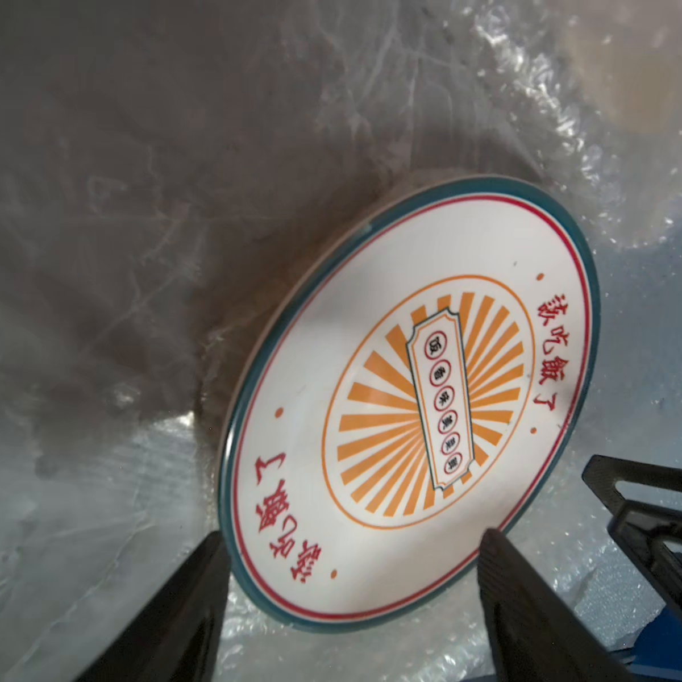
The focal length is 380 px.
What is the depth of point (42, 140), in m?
0.081
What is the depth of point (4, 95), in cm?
7.7
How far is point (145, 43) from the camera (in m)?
0.085
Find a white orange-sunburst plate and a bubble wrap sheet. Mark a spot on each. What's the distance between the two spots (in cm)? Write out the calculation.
White orange-sunburst plate: at (408, 399), depth: about 15.2 cm
Bubble wrap sheet: at (98, 171), depth: about 8.8 cm
Difference across the image: about 9.9 cm
Depth difference = 15.2 - 8.8 = 6.4 cm
Straight-line distance = sqrt(difference across the image^2 + depth difference^2) = sqrt(9.9^2 + 6.4^2) = 11.8 cm
